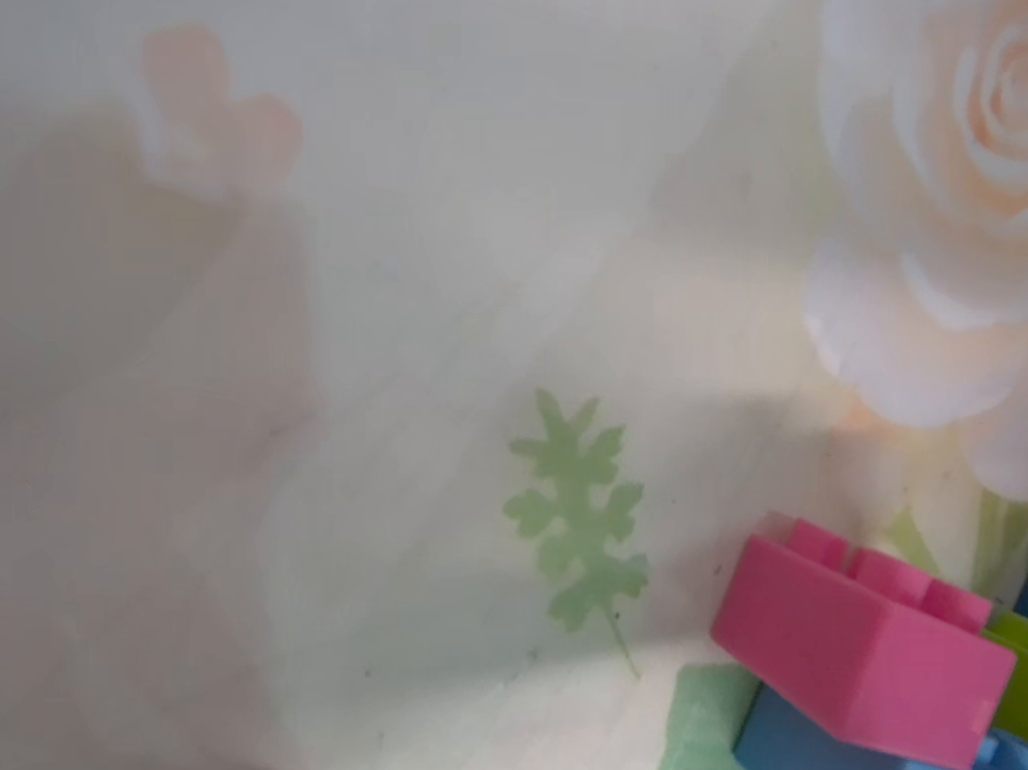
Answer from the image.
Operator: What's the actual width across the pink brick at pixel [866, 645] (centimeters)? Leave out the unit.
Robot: 2.7
